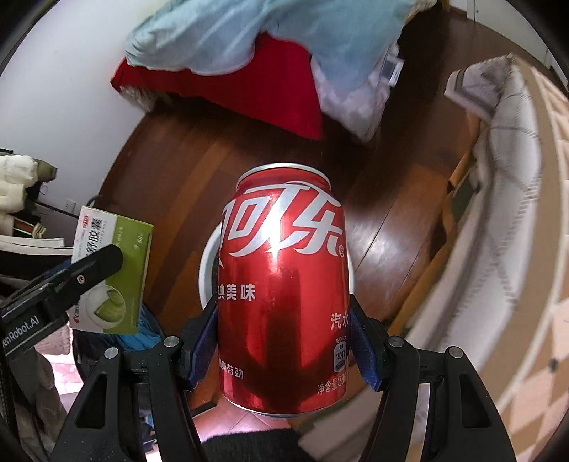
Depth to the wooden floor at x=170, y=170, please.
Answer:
Around 911 mm.
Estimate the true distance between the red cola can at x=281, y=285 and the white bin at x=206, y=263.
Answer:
Around 305 mm.
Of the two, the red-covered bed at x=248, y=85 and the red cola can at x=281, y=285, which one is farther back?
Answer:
The red-covered bed.
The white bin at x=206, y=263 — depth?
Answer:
Around 358 mm.
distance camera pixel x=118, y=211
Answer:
Around 1049 mm.
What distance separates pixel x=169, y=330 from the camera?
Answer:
Around 707 mm.
